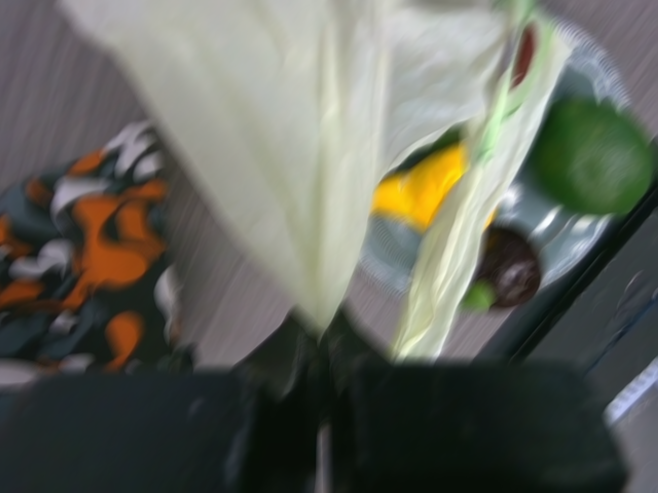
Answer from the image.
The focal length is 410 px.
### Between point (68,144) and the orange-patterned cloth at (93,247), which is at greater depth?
point (68,144)

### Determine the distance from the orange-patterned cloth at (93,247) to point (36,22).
16.6 cm

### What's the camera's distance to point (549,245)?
31.8 cm

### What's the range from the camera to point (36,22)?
26.6 cm

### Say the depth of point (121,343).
20.5 cm

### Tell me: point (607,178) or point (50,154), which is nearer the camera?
point (607,178)

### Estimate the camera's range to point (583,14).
27.5 cm

